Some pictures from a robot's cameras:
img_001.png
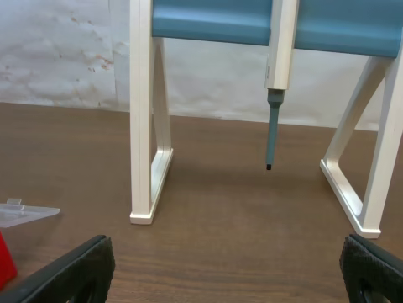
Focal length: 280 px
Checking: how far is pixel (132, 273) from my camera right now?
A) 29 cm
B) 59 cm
A
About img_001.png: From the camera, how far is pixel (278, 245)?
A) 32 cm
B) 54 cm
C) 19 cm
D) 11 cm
A
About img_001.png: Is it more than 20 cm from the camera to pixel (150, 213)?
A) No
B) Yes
B
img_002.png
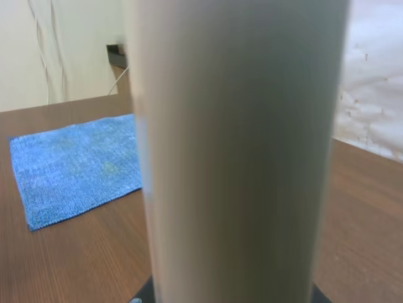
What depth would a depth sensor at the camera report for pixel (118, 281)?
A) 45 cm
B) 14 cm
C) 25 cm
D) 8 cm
C
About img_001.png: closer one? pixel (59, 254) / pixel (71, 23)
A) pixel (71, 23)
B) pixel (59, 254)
B
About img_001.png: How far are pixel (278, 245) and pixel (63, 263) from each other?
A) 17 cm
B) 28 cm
B
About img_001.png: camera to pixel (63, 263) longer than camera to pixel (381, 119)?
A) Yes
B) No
B
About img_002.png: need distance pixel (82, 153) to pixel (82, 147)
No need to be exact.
2 cm
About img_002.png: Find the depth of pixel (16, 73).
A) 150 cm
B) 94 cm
A
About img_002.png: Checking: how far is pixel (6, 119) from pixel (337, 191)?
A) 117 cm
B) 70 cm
B
